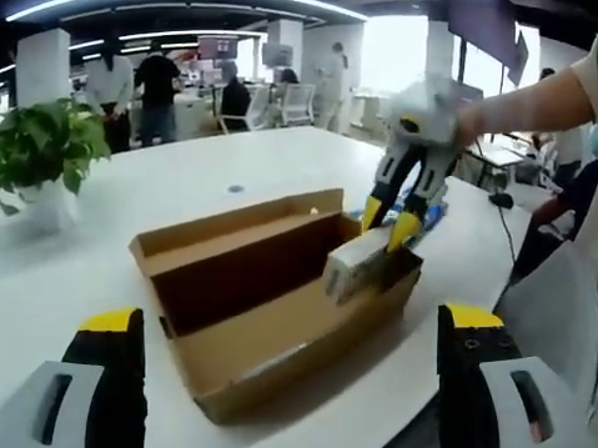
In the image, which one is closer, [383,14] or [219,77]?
[219,77]

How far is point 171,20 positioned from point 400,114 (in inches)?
262.51

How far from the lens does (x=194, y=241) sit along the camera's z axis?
1.394 ft

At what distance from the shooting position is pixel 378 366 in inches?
10.65

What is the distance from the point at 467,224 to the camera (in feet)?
1.82

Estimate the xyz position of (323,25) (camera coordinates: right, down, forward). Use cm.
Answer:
(66.9, -489.6, 519.7)

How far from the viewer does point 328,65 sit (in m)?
3.37

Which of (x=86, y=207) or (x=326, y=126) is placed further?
(x=326, y=126)

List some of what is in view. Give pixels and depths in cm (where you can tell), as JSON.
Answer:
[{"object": "carton", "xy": [355, 261], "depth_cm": 24.7}, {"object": "box", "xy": [270, 302], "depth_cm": 35.2}, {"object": "potted plant", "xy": [39, 146]}, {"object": "white tabletop", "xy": [33, 271]}]

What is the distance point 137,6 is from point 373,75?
198.91 inches

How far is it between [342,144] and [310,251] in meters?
0.81

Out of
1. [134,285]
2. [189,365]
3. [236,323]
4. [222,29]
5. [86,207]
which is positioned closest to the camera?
[189,365]

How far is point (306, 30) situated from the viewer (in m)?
5.61

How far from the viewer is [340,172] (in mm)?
789

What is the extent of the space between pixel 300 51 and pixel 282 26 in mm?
916

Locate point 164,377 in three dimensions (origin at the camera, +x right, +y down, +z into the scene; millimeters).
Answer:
(-149, 180, 234)

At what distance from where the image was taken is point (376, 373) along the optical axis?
0.860ft

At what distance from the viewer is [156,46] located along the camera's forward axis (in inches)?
80.97
